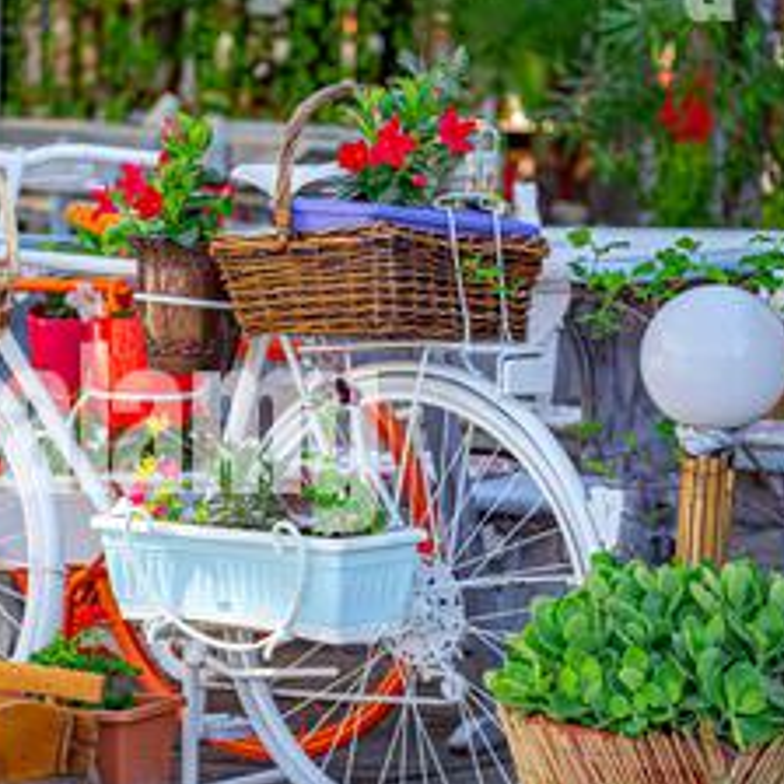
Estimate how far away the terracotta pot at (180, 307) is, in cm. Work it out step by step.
Edges: (185, 245), (186, 376)
Real size ≈ 22.3 cm
Size in the image = √((186 − 185)² + (376 − 245)²) = 131 px
Focal length ≈ 4210 px
Depth = focal length × real size / size in the image = 4210 × 22.3 / 131 = 716.7 cm
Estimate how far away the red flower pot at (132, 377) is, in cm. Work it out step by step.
Edges: (132, 315), (132, 428)
Real size ≈ 20.5 cm
Size in the image = 428 − 315 = 113 px
Depth = focal length × real size / size in the image = 4210 × 20.5 / 113 = 763.8 cm
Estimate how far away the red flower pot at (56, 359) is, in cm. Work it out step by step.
Edges: (65, 316), (65, 404)
Real size ≈ 16.6 cm
Size in the image = 404 − 316 = 88 px
Depth = focal length × real size / size in the image = 4210 × 16.6 / 88 = 794.2 cm
